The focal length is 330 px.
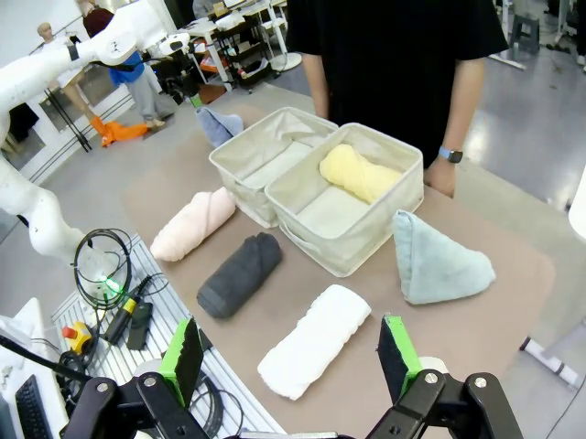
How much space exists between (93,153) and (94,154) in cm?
2.7

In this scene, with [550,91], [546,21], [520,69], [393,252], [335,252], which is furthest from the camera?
[546,21]

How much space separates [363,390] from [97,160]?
3745mm

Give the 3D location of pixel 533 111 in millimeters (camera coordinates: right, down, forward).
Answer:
(1903, -922, 2033)

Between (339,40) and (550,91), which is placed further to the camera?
(550,91)

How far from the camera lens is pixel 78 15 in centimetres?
274.9

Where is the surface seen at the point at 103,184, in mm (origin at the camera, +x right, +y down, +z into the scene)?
(-1870, -423, 2888)

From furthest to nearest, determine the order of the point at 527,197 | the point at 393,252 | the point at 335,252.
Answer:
the point at 527,197
the point at 393,252
the point at 335,252

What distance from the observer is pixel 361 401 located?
508 millimetres

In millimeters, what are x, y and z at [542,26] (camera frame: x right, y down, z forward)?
(3074, -2485, 2683)

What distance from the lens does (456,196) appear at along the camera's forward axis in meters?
1.771

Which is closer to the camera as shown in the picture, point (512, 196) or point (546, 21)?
point (512, 196)

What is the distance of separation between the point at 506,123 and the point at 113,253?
2.560m

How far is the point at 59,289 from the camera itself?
2.167 meters

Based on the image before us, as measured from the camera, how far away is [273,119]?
35.05 inches

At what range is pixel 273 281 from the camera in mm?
703

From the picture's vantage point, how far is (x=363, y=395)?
514 millimetres

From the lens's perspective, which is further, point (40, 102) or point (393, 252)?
point (40, 102)

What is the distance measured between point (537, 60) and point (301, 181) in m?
3.420

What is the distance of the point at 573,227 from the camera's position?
578 millimetres

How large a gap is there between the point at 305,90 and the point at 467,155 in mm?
1563

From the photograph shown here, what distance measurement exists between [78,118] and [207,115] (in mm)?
3751

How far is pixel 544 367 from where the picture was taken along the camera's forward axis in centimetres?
107.5
